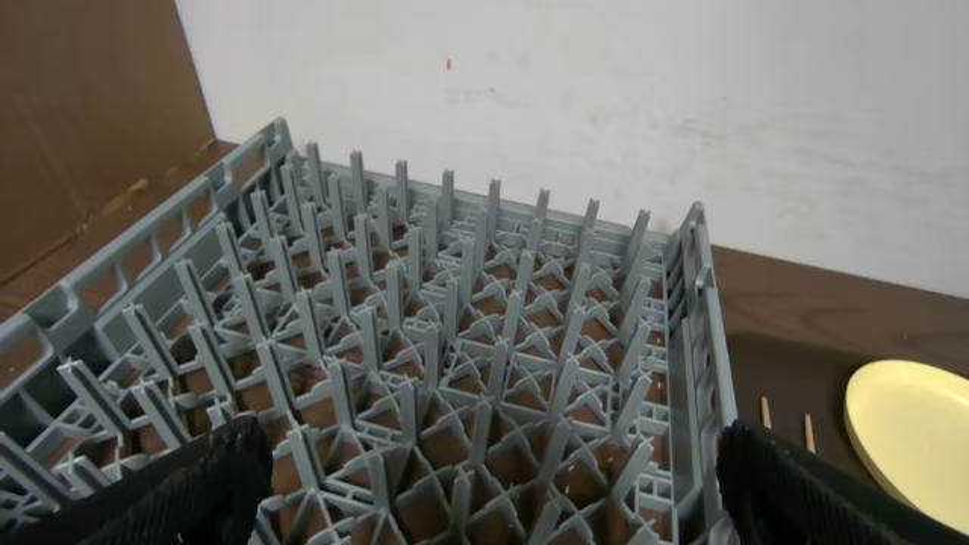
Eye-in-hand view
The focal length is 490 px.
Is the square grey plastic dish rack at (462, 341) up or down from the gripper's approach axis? Down.
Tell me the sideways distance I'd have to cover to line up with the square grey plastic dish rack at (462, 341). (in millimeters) 24 mm left.
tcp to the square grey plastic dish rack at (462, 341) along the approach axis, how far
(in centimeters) Around 30.9 cm.
